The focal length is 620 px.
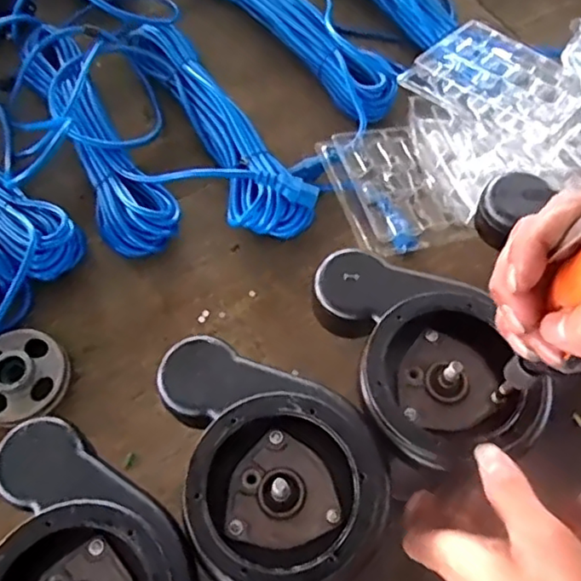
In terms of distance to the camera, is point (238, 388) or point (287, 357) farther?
point (287, 357)

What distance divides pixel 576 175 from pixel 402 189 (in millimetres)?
170

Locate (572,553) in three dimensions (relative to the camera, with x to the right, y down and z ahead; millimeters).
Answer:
(135, 126, 295)

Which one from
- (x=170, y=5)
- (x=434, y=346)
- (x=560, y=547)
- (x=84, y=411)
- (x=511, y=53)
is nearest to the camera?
(x=560, y=547)

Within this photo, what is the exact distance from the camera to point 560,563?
291 millimetres

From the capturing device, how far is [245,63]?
2.646 feet

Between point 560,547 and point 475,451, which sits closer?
point 560,547

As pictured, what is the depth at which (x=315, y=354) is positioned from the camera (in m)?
0.592

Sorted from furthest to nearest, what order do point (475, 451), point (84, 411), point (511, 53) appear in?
point (511, 53) → point (84, 411) → point (475, 451)

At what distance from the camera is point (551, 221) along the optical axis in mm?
261

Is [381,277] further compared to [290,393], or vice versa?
[381,277]

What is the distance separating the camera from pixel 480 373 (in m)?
0.402

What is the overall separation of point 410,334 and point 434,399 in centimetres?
4.7

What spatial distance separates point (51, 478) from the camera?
0.363m

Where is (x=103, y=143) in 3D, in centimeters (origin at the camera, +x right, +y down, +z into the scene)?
(-20.3, -15.9, 66.8)

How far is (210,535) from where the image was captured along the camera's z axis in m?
0.340

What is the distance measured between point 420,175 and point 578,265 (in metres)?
0.399

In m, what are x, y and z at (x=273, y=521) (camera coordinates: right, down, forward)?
(-0.010, 0.136, 0.364)

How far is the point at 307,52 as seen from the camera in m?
0.755

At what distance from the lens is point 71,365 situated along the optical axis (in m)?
0.597

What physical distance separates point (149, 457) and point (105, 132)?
1.176 ft

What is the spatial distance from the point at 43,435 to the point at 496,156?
1.521ft

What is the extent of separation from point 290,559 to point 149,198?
419 mm
